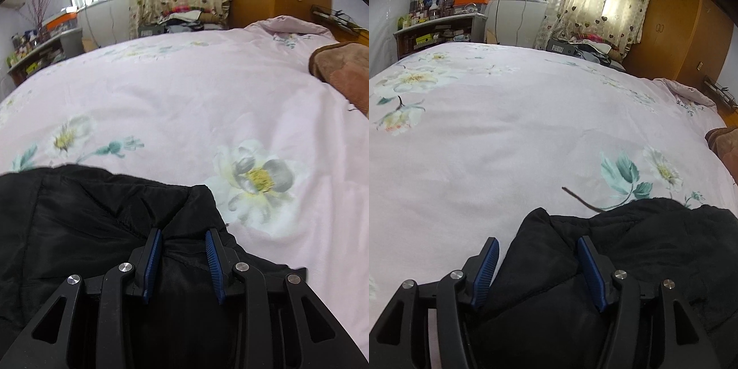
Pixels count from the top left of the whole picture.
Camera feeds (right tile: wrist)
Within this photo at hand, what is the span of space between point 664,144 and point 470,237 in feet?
1.384

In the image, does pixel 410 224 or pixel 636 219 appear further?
pixel 636 219

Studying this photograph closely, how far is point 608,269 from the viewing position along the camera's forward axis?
85 millimetres

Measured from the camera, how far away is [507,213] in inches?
5.70

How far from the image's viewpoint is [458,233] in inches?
4.62

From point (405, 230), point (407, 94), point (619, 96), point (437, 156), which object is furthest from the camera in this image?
point (619, 96)

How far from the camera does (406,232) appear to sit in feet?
0.324

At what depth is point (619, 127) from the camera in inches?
12.31

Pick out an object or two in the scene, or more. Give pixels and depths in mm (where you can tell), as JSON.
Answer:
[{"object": "coat", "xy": [652, 256], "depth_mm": 132}, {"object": "shelf", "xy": [437, 31]}, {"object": "wooden wardrobe", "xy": [678, 37]}, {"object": "pink flowered bedspread", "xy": [496, 156], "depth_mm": 177}]

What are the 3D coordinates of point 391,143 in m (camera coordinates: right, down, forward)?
(-0.189, -0.054, 0.136)

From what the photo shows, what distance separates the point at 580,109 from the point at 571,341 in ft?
1.084

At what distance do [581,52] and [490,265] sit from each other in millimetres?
1574

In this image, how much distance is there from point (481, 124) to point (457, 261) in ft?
0.540

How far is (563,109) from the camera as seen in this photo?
11.15 inches

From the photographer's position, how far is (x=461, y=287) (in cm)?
6.3

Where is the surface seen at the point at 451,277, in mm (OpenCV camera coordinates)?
(-48, 44, 64)

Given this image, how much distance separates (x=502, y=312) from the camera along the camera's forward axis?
0.278 ft
